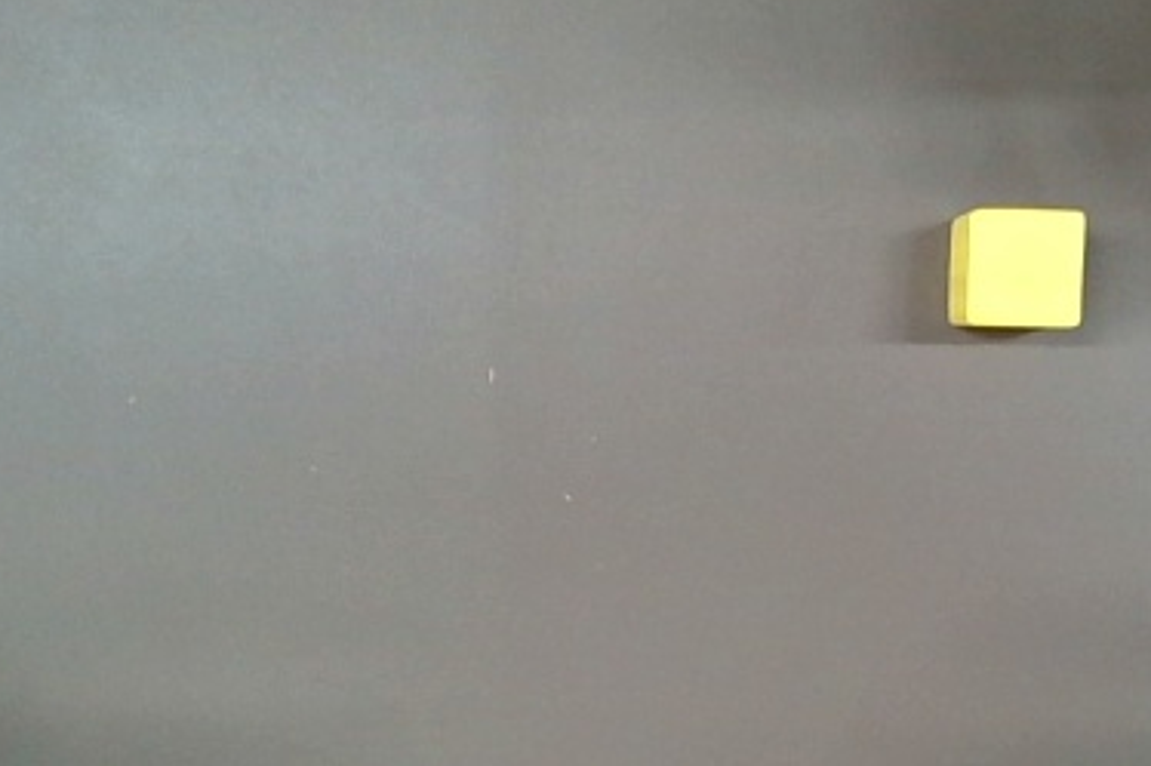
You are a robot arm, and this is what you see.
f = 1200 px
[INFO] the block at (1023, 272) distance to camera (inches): 20.0
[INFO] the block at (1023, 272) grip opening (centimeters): 5.9
